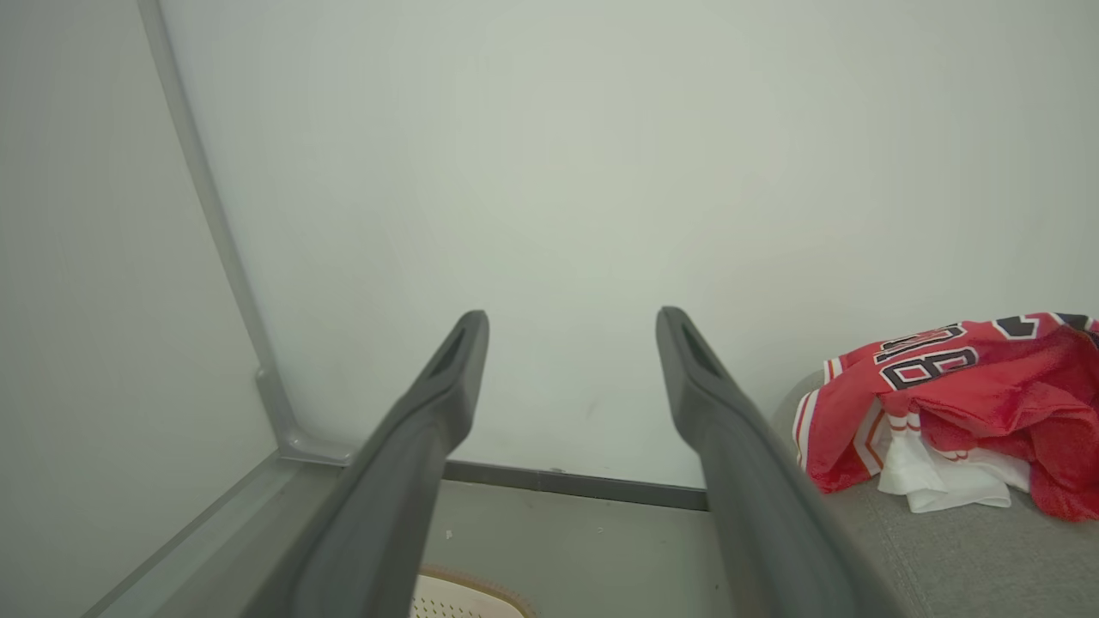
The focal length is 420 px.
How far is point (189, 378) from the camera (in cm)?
63.2
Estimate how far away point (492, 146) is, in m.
0.533
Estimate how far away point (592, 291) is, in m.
0.575
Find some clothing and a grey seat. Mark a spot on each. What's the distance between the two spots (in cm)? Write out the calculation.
Clothing: at (974, 391), depth ≈ 25.2 cm
Grey seat: at (974, 560), depth ≈ 24.3 cm
Difference in the image plane ≈ 10.4 cm
Depth difference = 25.2 - 24.3 = 0.9 cm
Total distance = √(difference in the image plane² + depth difference²) = √(10.4² + 0.9²) = 10.4 cm
